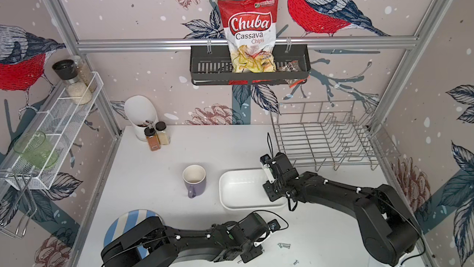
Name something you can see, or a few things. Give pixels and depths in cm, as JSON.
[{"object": "black lid spice jar", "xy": [67, 70], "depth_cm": 79.9}, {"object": "metal dish rack", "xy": [337, 135], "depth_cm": 112.9}, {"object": "black wire basket", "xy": [210, 66], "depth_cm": 95.1}, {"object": "yellow spice bottle", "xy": [164, 138], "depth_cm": 114.7}, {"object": "purple mug", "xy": [194, 176], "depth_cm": 98.8}, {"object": "white utensil holder", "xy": [142, 112], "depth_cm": 112.9}]
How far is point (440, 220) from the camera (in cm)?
89.0
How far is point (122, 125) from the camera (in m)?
1.26
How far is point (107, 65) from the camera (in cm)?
103.5
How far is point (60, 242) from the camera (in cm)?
88.4
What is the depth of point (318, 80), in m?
1.12
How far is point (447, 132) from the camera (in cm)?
88.2
